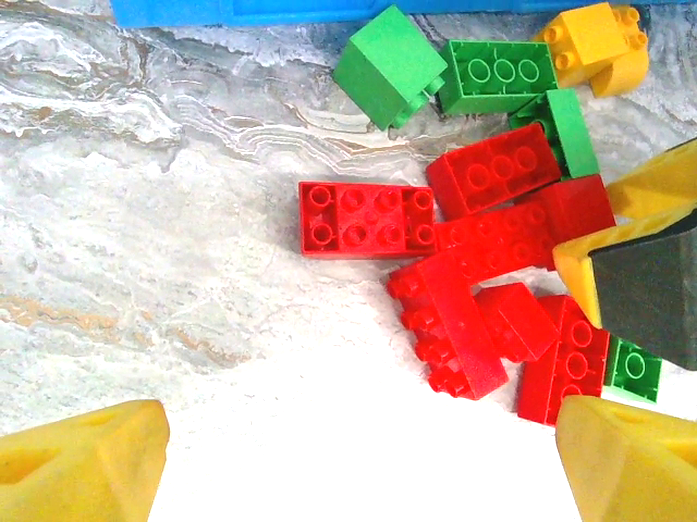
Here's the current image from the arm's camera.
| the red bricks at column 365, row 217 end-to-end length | 6 centimeters |
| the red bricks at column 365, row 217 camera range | 19 centimeters |
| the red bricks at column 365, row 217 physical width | 3 centimeters |
